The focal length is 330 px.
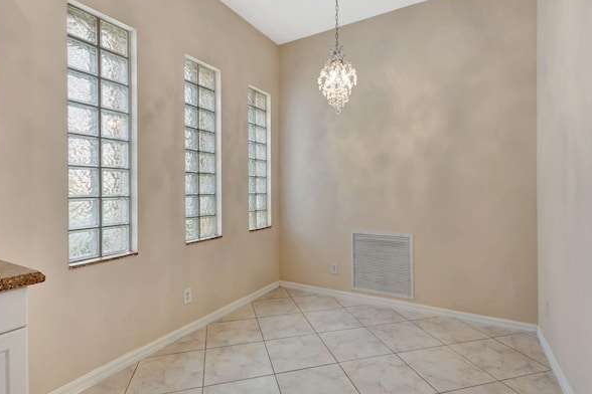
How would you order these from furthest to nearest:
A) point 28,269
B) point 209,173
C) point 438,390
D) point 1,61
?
1. point 209,173
2. point 438,390
3. point 1,61
4. point 28,269

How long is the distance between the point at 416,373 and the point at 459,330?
34.2 inches

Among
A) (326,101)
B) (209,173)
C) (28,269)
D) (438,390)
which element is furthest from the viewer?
(326,101)

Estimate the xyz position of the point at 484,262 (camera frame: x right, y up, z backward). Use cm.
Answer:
(165, -57, -287)

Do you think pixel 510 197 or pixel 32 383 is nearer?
pixel 32 383

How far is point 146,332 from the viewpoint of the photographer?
7.73 feet

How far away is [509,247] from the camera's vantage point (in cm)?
276

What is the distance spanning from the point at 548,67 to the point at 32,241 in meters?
3.44

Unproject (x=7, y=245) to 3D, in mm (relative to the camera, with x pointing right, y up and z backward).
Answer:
(-1438, -242, -1629)

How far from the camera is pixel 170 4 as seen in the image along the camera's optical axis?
2.48m

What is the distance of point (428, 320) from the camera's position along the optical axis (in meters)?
2.99

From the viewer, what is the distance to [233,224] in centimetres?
322

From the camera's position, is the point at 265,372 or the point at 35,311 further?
the point at 265,372

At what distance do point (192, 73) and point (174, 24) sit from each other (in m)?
0.40

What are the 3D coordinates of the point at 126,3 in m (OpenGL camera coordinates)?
(-1.14, 1.30, -2.16)

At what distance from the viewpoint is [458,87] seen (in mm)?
2917

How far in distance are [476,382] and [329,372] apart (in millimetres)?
901

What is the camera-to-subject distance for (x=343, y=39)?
11.4 ft

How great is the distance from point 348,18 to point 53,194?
3029mm

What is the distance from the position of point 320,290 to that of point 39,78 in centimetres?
310

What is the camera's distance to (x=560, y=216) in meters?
2.03

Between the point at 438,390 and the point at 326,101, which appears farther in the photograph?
the point at 326,101

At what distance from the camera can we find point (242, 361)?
2287mm
